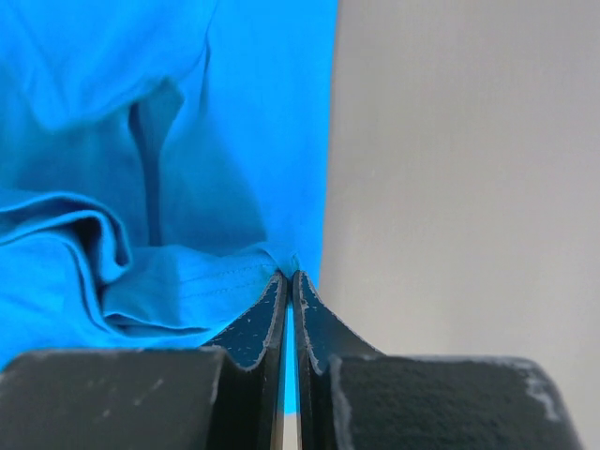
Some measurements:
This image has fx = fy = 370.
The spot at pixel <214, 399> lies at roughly 31 mm from the camera.
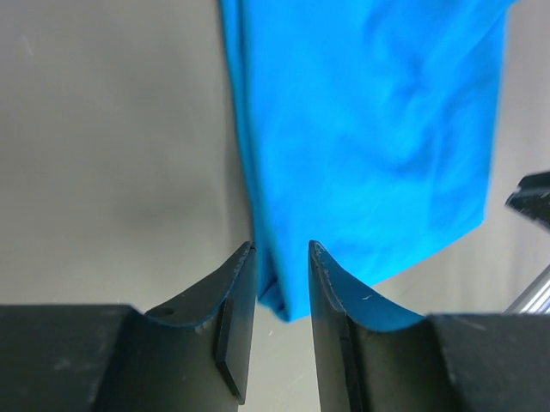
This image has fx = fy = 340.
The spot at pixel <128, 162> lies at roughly 146 mm from the camera.
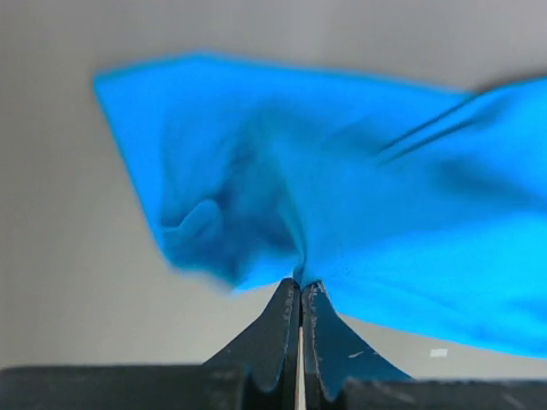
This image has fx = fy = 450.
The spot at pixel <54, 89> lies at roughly 250 mm from the camera.
